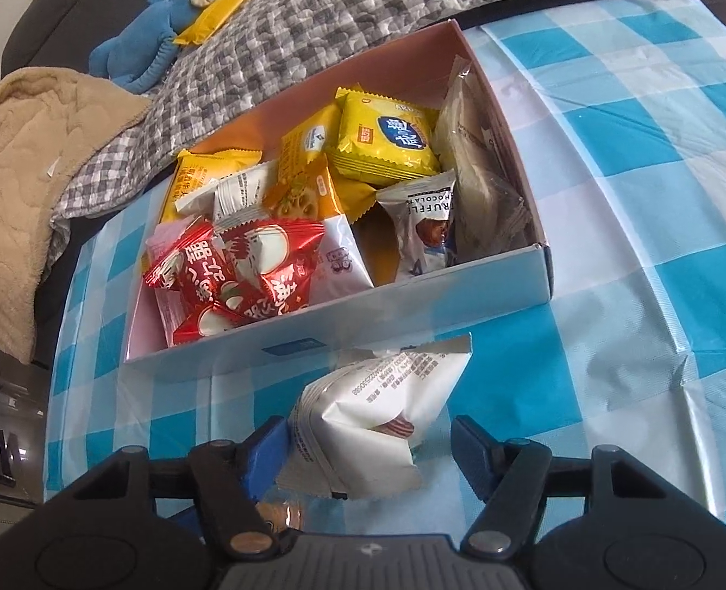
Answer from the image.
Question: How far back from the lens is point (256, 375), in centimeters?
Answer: 22.8 centimeters, roughly.

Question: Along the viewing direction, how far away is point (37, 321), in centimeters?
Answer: 67.5 centimeters, roughly.

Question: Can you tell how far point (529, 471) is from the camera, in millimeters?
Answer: About 75 millimeters.

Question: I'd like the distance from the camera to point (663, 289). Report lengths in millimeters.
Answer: I'd estimate 142 millimeters.

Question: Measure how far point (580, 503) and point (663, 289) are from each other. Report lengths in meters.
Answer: Looks like 0.098 meters.

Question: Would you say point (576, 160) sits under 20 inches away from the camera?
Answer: Yes

